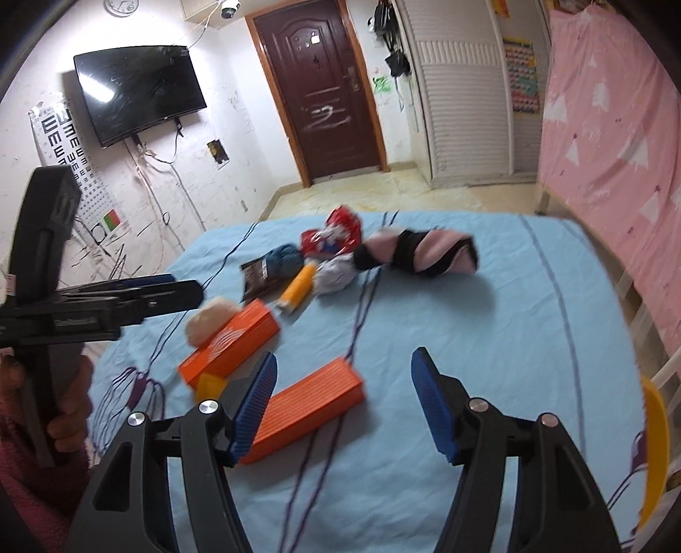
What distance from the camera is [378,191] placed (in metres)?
2.126

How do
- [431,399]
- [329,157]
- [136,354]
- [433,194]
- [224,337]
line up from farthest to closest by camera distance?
[329,157]
[433,194]
[136,354]
[224,337]
[431,399]

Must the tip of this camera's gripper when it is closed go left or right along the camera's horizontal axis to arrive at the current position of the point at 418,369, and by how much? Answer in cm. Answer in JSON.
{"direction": "right", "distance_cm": 3.2}

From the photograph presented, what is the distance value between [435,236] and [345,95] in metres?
2.496

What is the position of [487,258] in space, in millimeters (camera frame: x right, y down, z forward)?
(135, -29, 214)

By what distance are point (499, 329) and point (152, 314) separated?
228mm

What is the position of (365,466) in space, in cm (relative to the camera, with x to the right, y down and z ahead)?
(1.3, 9.6, 11.9)

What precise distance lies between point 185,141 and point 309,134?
4.490 feet

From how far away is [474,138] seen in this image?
5.247ft

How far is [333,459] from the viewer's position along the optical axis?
4.95 inches

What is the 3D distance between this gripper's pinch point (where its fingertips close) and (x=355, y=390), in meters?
0.022

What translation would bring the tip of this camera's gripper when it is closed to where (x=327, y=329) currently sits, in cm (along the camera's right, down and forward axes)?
(-1.2, -0.6, 7.3)

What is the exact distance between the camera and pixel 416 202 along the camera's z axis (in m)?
1.841

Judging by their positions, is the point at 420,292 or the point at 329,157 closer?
the point at 420,292

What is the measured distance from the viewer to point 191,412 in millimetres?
66

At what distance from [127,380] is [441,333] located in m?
0.315

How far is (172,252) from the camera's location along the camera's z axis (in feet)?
3.645

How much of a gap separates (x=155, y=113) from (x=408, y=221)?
1418 mm

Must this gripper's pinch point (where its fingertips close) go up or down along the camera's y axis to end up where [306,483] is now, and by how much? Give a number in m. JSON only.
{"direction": "down", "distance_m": 0.072}

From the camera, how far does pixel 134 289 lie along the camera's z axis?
0.114m

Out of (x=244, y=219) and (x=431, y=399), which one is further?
(x=244, y=219)

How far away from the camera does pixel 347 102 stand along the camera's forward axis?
1.996 meters

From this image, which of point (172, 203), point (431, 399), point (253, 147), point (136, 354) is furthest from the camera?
point (253, 147)

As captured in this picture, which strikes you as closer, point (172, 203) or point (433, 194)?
point (172, 203)

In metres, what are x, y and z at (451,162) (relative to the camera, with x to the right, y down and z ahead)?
(0.878, -1.023, 1.775)

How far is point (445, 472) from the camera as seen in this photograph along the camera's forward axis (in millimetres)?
106

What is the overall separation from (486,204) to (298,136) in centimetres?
184.5
